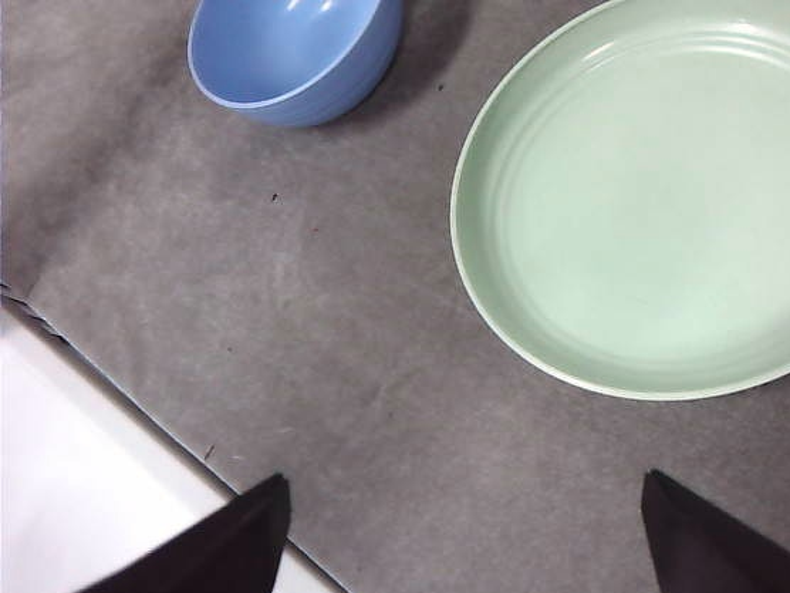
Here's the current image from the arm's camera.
distance gripper fingertips→the plate @ (682, 192)? -> 225 mm
Euclidean distance, fingertips → the bowl @ (291, 59)? -> 384 mm
